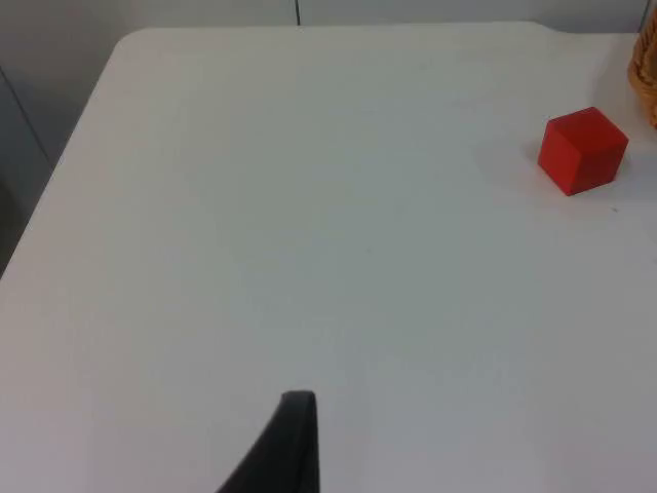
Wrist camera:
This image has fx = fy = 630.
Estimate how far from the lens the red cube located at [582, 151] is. 0.51 metres
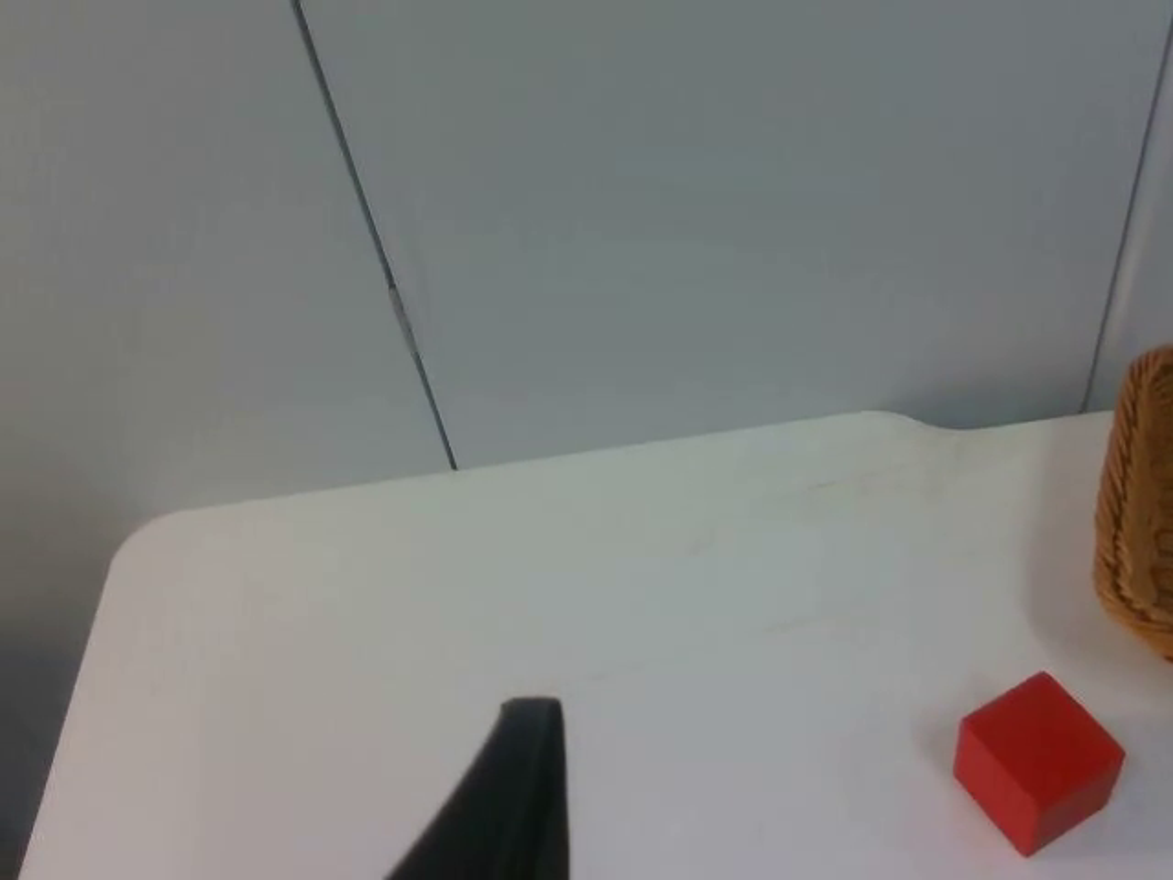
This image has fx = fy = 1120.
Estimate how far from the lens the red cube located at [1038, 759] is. 0.47 metres
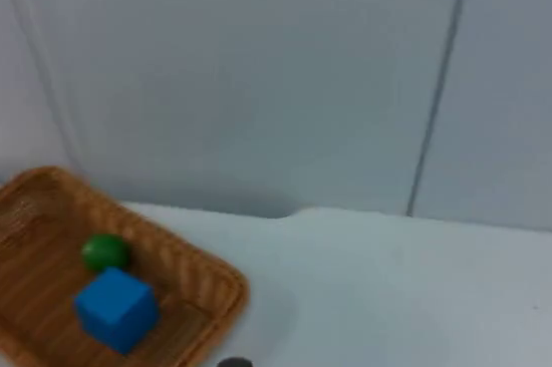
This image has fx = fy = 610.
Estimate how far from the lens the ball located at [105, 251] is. 0.61 metres
